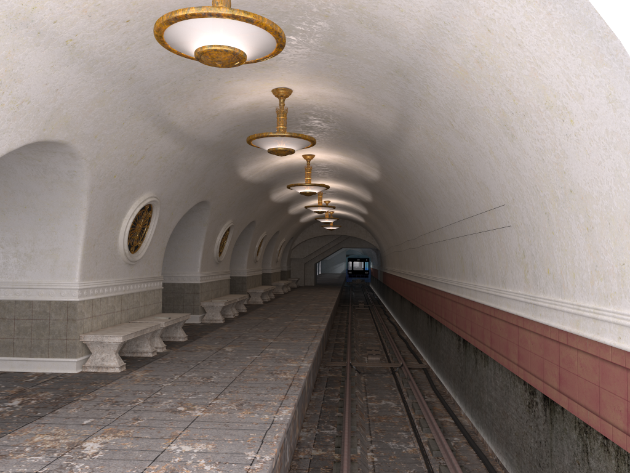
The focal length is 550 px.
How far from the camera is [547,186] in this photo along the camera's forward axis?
4.65 metres

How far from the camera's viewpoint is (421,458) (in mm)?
7434

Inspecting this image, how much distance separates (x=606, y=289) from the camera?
392 centimetres

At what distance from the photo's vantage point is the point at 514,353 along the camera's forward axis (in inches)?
244

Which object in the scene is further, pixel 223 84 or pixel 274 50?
pixel 223 84

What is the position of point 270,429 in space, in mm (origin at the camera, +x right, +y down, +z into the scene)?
(-410, 1772, 5012)

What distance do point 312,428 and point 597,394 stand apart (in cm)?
510

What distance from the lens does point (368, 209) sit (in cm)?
2070

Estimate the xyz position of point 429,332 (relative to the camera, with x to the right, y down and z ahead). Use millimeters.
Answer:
(2864, 2416, 13692)

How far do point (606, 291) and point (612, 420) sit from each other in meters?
0.91

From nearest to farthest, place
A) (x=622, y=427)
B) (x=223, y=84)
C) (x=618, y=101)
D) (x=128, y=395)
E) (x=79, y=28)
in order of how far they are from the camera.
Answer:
(x=618, y=101), (x=622, y=427), (x=79, y=28), (x=128, y=395), (x=223, y=84)

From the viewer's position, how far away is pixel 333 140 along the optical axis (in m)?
10.8

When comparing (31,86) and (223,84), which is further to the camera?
(223,84)

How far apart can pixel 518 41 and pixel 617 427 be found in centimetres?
275

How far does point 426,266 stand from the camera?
13.4m

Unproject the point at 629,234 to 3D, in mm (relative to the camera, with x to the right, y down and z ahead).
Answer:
(2022, -14, 3506)

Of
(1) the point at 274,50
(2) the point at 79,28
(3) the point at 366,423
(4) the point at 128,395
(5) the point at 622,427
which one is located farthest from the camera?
(3) the point at 366,423

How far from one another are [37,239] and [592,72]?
7009 mm

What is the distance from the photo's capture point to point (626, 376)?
12.0ft

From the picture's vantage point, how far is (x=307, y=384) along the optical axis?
7527mm

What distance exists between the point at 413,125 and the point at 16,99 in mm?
4675

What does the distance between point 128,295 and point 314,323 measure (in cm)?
546

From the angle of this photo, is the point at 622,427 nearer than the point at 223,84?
Yes
